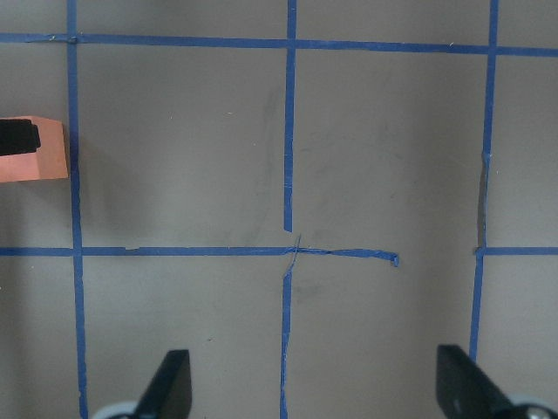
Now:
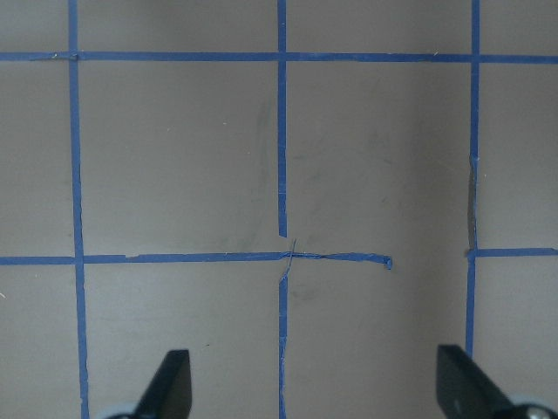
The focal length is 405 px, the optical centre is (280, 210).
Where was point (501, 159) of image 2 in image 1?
[514, 155]
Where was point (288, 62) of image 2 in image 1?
[297, 50]
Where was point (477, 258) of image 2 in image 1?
[485, 257]
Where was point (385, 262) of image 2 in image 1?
[392, 259]
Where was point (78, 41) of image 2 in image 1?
[77, 22]
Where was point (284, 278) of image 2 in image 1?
[288, 274]
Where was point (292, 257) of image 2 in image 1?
[297, 253]
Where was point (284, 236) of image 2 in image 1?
[289, 230]
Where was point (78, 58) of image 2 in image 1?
[77, 40]
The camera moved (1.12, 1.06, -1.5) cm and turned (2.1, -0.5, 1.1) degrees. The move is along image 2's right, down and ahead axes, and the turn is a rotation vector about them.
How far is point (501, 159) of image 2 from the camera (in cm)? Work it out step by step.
Match in image 1: (514, 155)
Lens distortion: small
Without the rotation = (514, 155) rotated by (-2.1, 0.5, -1.1) degrees = (517, 165)
Shift in x = 517 - 501 = 16 px
Pixels from centre = 517 - 280 = 237 px
Depth = (focal length · move right - pixels from centre · move ahead) / shift = (405 · 1.12 - 237 · (-1.5)) / 16 = (453.6 - (-355.5)) / 16 = 809.1 / 16 = 50.6 cm
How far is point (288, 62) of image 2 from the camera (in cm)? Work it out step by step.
Match in image 1: (297, 50)
Lens distortion: small
Without the rotation = (297, 50) rotated by (-2.1, 0.5, -1.1) degrees = (297, 67)
Shift in x = 297 - 288 = 9 px, too small to triangulate
Depth ≈ 47.7 cm
